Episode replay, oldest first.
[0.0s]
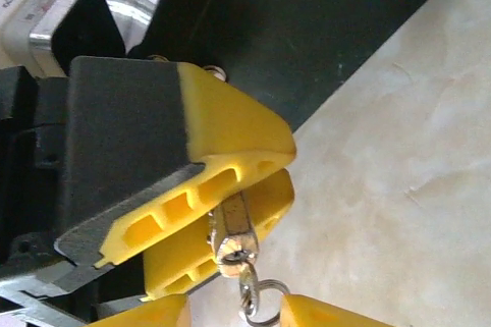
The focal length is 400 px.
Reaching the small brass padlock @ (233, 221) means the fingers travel 0.0 centimetres left, 0.9 centimetres up and 2.5 centimetres forward.
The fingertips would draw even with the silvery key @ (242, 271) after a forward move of 2.6 centimetres.
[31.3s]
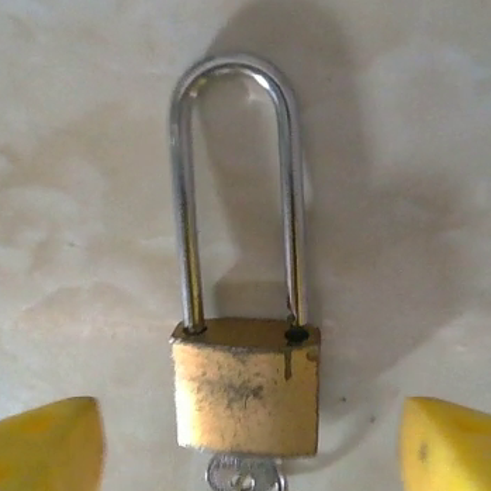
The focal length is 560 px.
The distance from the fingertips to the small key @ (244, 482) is 4.8 centimetres.
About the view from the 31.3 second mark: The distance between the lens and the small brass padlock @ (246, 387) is 10.7 centimetres.
